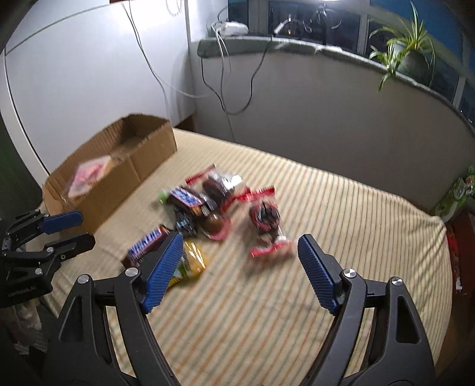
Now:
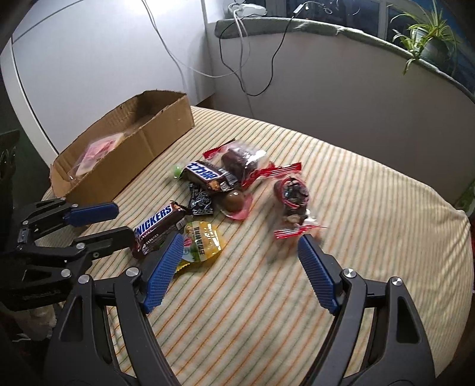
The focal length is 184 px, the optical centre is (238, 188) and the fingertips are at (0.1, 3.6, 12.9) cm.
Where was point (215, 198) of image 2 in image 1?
[198, 221]
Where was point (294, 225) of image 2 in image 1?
[267, 243]
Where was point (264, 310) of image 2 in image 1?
[246, 316]
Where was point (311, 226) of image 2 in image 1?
[283, 244]
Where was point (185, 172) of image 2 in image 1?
[170, 197]
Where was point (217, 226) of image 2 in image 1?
[200, 246]
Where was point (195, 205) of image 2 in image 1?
[180, 228]
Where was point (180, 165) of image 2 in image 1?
[165, 190]
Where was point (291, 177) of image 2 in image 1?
[264, 200]
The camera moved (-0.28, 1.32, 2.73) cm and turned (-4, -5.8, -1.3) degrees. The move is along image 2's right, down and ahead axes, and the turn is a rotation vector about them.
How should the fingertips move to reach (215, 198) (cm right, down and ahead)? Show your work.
Same point in image 1: (198, 221)
Lens distortion: small
Without the rotation = (198, 221) rotated by (4, 5.8, 1.3) degrees = (217, 207)
Parallax in y = 207 - 198 = 9 px, too small to triangulate
Depth by eye ~ 19.7 cm
Right of the camera = (x - centre x) * depth / focal length = (215 - 238) * 19.7 / 184 = -2.5 cm
Down from the camera = (y - centre y) * depth / focal length = (198 - 188) * 19.7 / 184 = 1.1 cm
From the fingertips = (right, down, depth) - fingertips = (-2.5, 1.1, 19.7) - (0.1, 3.6, 12.9) = (-2.6, -2.5, 6.8) cm
Is that point where the fingertips would close? no
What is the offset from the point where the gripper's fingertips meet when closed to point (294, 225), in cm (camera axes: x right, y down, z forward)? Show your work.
Same point in image 1: (267, 243)
Lens distortion: small
Without the rotation = (267, 243) rotated by (4, 5.8, 1.3) degrees = (285, 231)
Parallax in x = 285 - 294 = -9 px, too small to triangulate
Depth by eye ~ 16.6 cm
Right of the camera ~ 5.2 cm
Down from the camera ~ 3.5 cm
From the fingertips = (right, down, depth) - fingertips = (5.2, 3.5, 16.6) - (0.1, 3.6, 12.9) = (5.1, -0.1, 3.7) cm
Is that point where the fingertips would close? no
